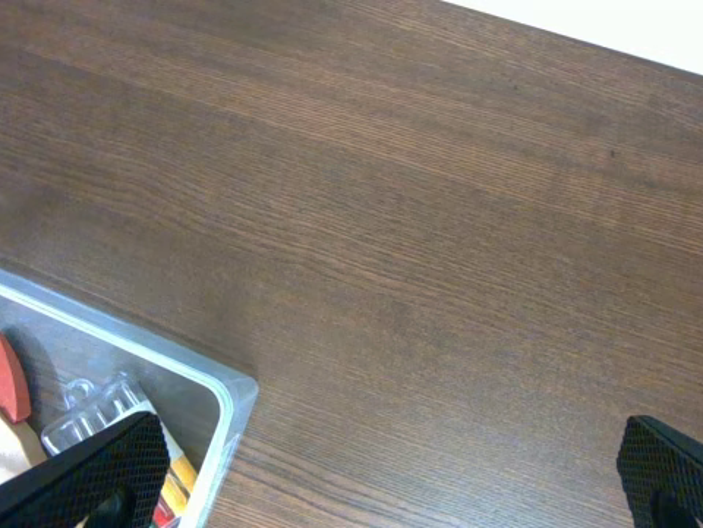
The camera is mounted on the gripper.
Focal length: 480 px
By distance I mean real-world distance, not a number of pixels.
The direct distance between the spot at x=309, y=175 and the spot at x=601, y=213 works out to 23.8 centimeters.
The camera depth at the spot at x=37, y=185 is 41.3 centimeters.
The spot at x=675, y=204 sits 36.1 centimeters from the camera.
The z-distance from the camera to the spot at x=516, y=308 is 36.3 centimeters.
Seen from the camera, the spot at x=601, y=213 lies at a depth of 36.6 centimeters.
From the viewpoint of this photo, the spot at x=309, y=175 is 39.2 centimeters away.
